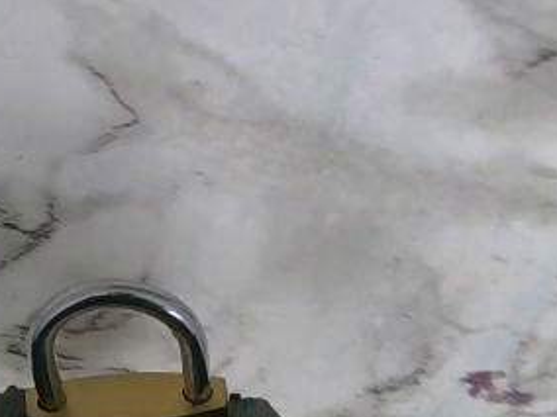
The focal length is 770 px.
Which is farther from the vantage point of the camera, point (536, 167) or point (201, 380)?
point (536, 167)

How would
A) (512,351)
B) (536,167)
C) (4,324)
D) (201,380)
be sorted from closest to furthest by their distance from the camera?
(201,380) → (4,324) → (536,167) → (512,351)

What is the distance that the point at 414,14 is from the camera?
156 mm

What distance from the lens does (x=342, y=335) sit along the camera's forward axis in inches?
7.38

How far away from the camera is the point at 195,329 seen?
0.132m

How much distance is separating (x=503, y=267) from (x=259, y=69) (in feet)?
0.264

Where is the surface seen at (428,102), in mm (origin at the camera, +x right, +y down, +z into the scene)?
(30, -21, 165)

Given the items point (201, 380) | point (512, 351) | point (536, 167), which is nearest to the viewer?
point (201, 380)

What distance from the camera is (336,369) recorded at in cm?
19.2

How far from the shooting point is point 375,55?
15.7cm

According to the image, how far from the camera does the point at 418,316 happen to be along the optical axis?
191 mm

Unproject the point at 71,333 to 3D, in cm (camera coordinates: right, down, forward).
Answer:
(-4.6, 2.8, 16.5)

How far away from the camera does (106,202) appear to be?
6.05 inches

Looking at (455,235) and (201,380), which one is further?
(455,235)

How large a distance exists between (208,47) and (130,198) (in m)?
0.033

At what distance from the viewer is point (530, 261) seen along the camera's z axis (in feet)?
0.633

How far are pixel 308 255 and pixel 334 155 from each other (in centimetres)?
2.4

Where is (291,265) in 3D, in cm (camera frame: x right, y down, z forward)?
(0.3, 1.3, 17.4)

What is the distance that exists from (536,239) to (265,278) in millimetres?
65

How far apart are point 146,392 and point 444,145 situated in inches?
3.19

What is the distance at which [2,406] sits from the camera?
0.123 meters

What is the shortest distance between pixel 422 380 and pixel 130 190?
9.5 centimetres

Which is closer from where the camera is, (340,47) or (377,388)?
(340,47)
